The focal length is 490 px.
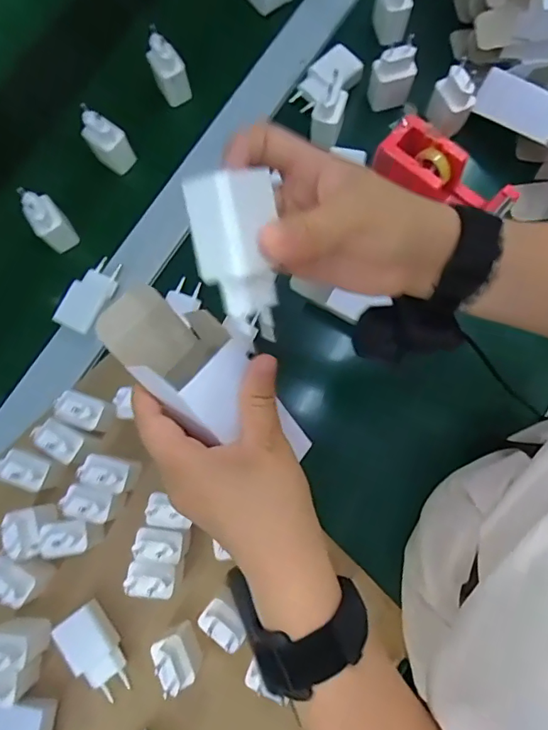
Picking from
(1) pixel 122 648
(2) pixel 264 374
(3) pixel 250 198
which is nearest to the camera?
(3) pixel 250 198

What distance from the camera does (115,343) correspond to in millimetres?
258

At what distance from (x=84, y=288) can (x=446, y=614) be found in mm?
416

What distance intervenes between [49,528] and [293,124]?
464mm

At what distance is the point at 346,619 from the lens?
9.38 inches

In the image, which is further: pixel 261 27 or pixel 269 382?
pixel 261 27

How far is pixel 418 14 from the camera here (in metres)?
0.563

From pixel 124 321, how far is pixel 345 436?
284 mm

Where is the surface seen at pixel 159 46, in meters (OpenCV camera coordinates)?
(-0.116, -0.323, 0.500)

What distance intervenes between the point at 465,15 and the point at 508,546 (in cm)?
57.2

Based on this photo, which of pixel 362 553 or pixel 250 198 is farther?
pixel 362 553

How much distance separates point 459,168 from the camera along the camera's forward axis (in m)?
0.452

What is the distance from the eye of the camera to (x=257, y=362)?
25.6 cm

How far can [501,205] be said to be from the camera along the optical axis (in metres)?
0.441

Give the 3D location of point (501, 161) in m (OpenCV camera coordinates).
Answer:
(0.242, -0.217, 0.524)

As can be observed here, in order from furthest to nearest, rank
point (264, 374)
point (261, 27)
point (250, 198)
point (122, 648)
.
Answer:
1. point (261, 27)
2. point (122, 648)
3. point (264, 374)
4. point (250, 198)

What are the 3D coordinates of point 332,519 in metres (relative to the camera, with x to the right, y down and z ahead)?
(0.056, 0.146, 0.465)

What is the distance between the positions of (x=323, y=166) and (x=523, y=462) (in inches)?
9.95

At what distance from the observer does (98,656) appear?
0.420 m

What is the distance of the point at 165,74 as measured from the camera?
1.697ft

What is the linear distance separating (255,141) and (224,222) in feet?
0.215

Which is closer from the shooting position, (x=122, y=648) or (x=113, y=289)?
(x=122, y=648)

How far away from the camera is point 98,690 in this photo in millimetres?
419
